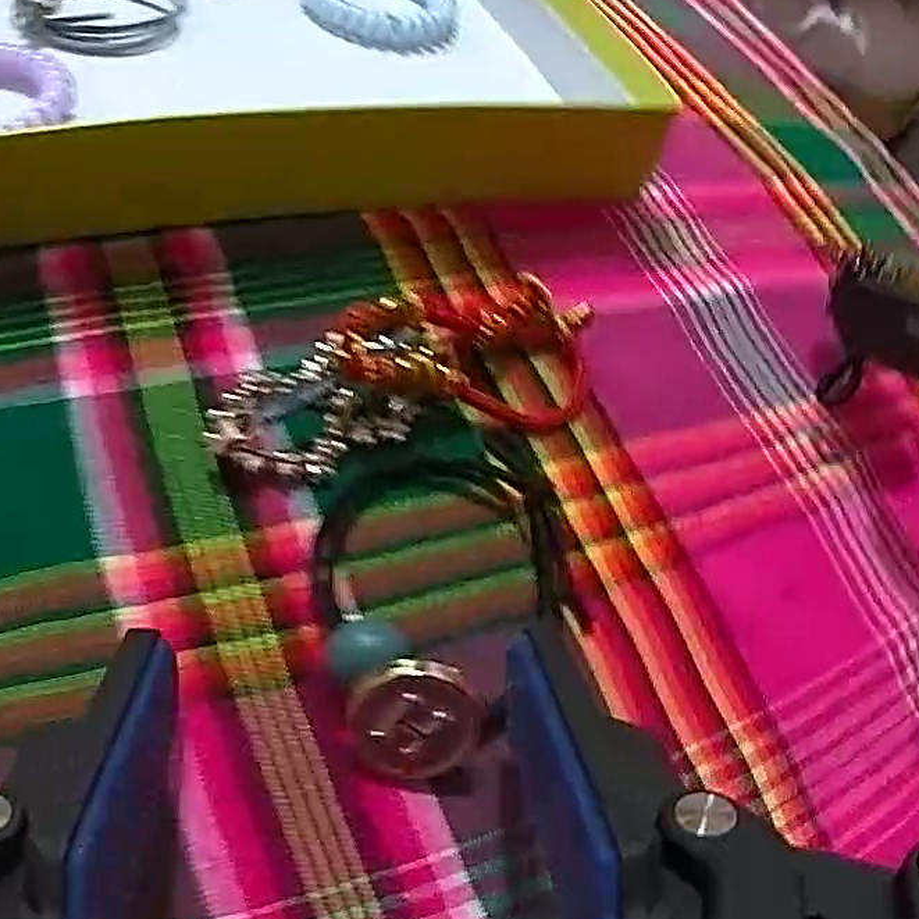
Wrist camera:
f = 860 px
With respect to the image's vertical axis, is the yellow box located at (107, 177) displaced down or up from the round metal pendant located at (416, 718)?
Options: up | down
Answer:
up
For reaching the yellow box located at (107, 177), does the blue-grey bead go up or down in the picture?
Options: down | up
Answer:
up
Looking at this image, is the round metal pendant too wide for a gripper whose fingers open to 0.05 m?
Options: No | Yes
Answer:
No
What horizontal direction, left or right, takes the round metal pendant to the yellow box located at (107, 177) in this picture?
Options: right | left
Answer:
left
